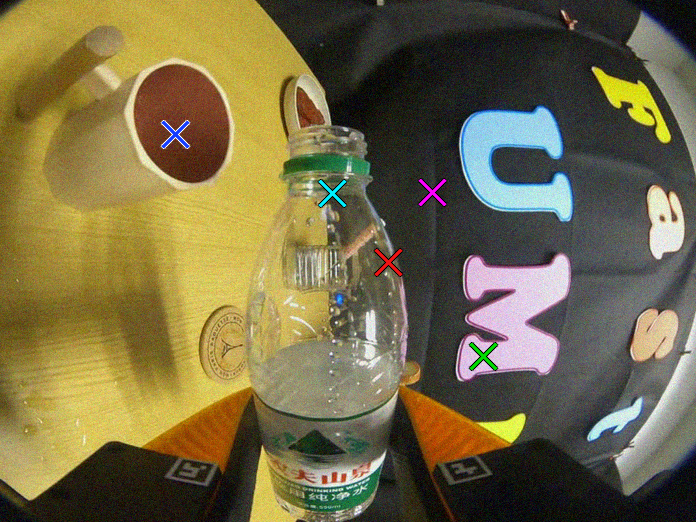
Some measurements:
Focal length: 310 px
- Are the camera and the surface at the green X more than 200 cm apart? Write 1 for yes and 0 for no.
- 0
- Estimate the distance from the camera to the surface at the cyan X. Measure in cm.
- 9.9 cm
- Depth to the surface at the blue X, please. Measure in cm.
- 16.4 cm
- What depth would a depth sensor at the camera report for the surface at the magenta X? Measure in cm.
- 67.1 cm
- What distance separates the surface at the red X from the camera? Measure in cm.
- 10.4 cm
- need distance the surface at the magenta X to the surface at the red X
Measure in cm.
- 62.2 cm
